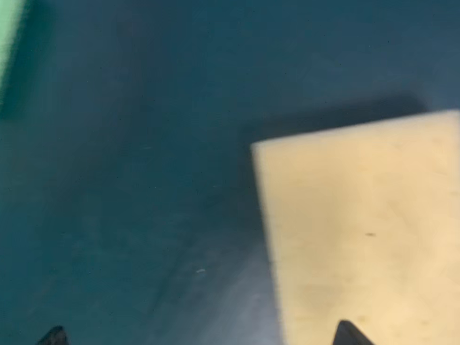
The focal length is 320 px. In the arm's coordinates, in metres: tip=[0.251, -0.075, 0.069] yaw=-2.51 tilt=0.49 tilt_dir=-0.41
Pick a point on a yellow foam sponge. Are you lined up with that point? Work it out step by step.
Yellow foam sponge: pixel (365, 192)
Spot straight below the gripper: (224, 265)
Error right in the picture: about 0.056 m
Error up in the picture: about 0.038 m
Picture right, in the arm's axes = (cos(yaw), sin(yaw)) = (cos(-2.51), sin(-2.51)) = (-0.807, -0.590)
Picture up, in the arm's axes = (-sin(yaw), cos(yaw)) = (0.590, -0.807)
Move = error right * picture right + error up * picture up = 0.056 * (-0.807, -0.590) + 0.038 * (0.590, -0.807) = (-0.023, -0.064) m
Goal = tip + move = (0.251, -0.075) + (-0.023, -0.064) = (0.228, -0.139) m
Length of the move = sqrt((-0.023)^2 + (-0.064)^2) = 0.068 m
Lined up (within 0.02 m)? 0.068 >= 0.02, so no
